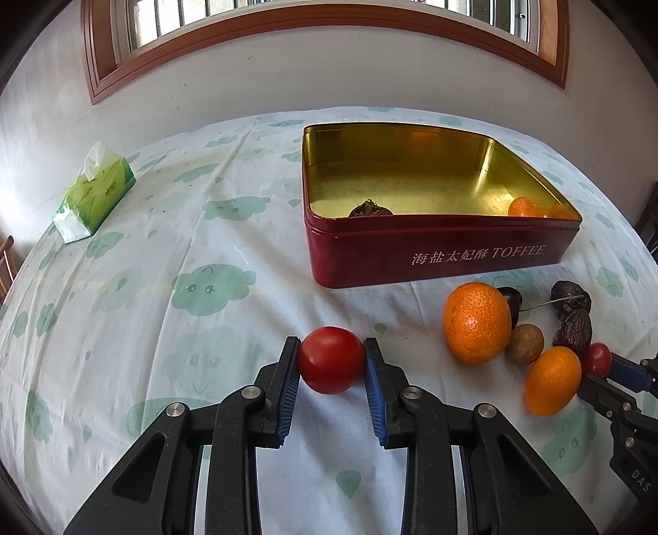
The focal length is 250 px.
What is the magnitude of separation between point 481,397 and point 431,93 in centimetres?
71.2

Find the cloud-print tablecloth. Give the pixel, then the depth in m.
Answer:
(123, 288), 0.161 m

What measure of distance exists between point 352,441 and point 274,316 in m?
0.082

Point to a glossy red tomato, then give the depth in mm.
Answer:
(331,359), 101 mm

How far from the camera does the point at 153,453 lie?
45 mm

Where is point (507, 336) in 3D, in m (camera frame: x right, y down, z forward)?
(0.086, 0.028, 0.100)

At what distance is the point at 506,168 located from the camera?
227 millimetres

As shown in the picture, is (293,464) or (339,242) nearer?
(293,464)

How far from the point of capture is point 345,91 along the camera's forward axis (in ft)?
1.689

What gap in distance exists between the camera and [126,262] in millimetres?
181

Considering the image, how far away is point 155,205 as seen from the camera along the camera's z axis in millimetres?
242

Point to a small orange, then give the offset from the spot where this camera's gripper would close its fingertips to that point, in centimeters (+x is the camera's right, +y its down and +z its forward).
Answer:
(525, 207), offset (17.4, -9.8, 3.9)

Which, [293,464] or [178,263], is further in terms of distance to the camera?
[178,263]

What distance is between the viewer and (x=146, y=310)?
148mm

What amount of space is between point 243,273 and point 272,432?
0.402 ft

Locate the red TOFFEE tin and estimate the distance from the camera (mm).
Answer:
(436, 251), 140 mm

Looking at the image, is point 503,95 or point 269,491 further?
point 503,95

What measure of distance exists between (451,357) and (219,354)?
13.0cm

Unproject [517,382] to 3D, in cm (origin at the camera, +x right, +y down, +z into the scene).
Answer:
(10.8, 6.0, 10.8)

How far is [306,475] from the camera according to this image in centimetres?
8.9

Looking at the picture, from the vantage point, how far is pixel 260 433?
0.062 meters

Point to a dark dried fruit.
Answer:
[370,209]
